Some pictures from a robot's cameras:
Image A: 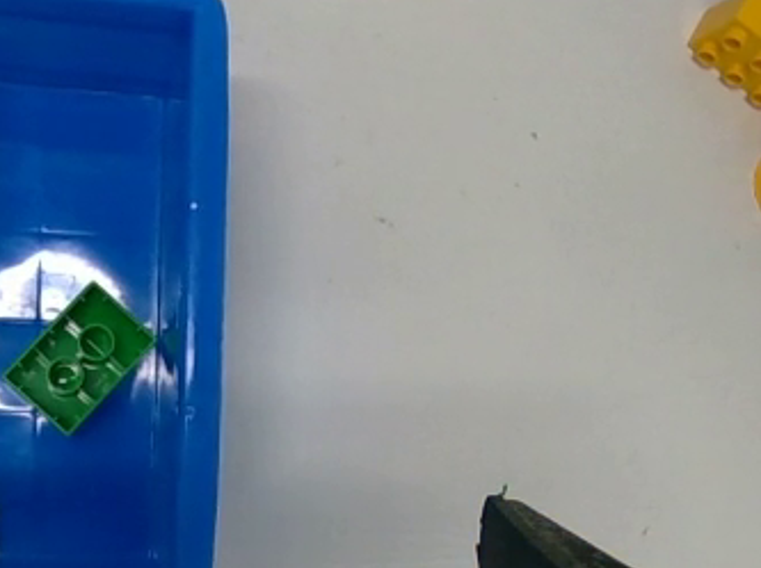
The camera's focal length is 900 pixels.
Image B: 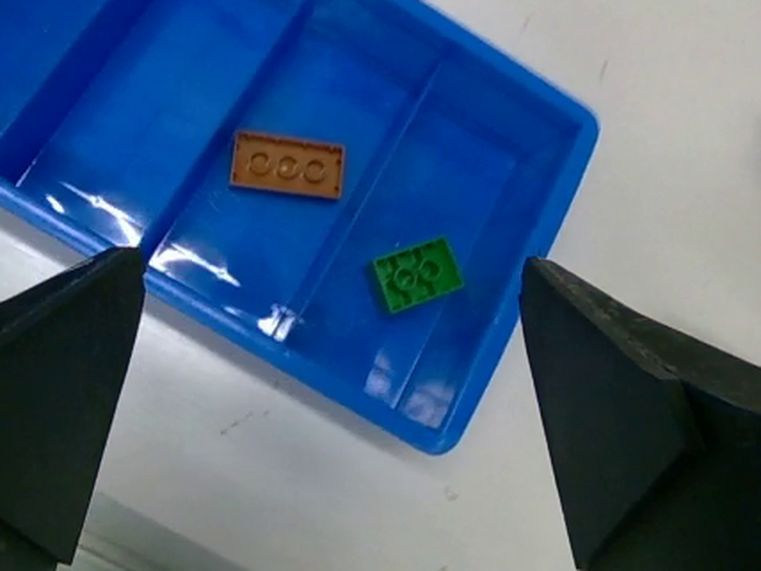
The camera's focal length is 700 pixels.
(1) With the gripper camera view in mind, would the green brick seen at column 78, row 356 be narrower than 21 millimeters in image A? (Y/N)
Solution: N
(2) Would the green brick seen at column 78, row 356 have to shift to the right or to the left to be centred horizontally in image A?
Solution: right
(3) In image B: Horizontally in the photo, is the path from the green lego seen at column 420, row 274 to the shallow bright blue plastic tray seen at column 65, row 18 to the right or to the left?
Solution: left
